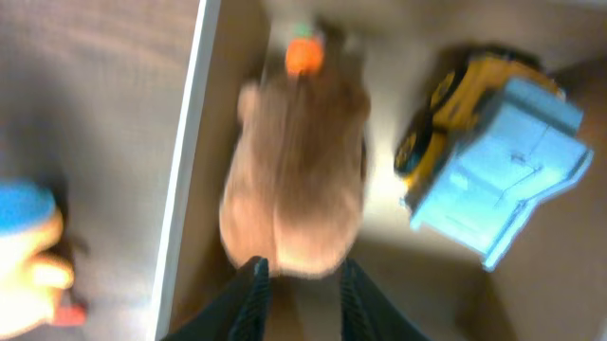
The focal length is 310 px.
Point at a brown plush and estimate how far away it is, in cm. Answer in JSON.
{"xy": [291, 205], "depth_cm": 13.5}
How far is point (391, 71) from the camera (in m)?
0.20
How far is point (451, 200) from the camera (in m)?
0.15
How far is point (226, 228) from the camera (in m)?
0.14
